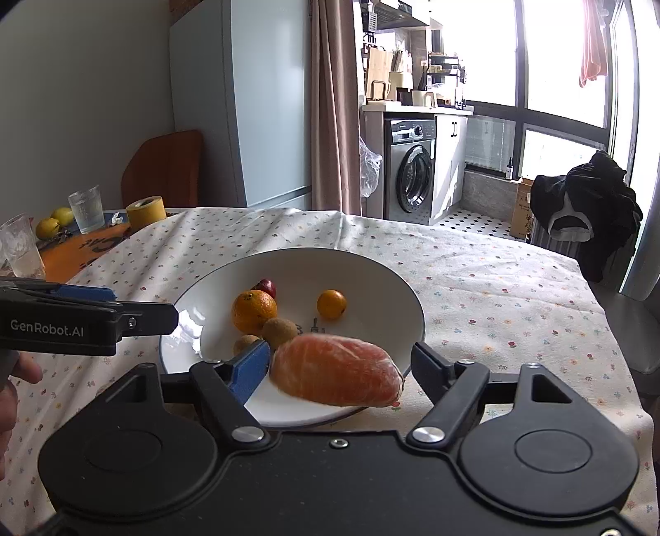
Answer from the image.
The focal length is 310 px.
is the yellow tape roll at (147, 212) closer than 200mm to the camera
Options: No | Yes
No
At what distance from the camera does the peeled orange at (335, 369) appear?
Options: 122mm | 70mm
122mm
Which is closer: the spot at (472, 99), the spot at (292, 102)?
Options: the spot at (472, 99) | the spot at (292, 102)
the spot at (292, 102)
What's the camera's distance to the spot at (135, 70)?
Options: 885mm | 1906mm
885mm
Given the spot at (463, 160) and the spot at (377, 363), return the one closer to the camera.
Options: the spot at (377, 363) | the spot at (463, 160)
the spot at (377, 363)
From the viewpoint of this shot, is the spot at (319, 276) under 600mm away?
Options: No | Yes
Yes
